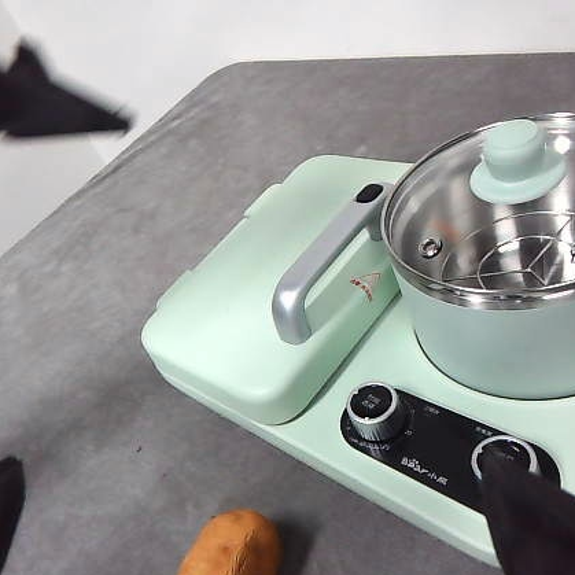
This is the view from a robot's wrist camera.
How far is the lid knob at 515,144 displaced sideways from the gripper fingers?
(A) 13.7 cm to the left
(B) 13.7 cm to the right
(B) 13.7 cm to the right
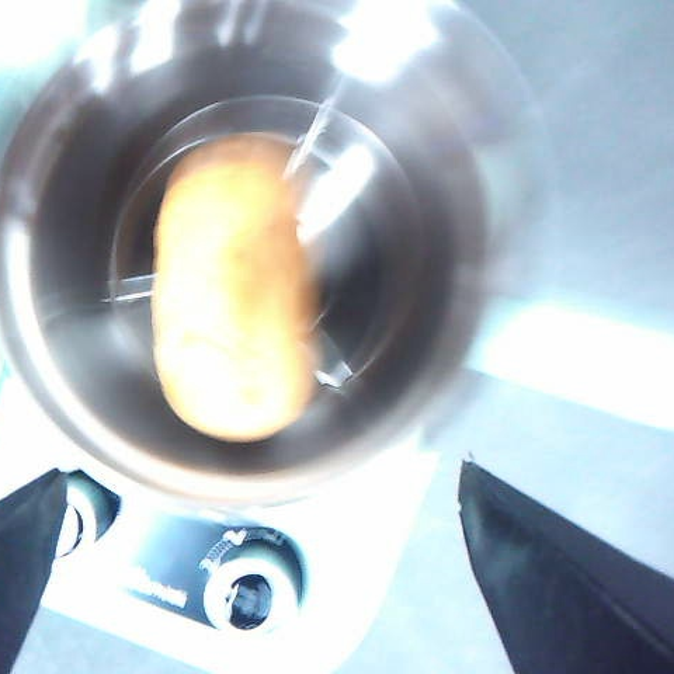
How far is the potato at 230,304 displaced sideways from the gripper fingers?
1.0 cm to the left
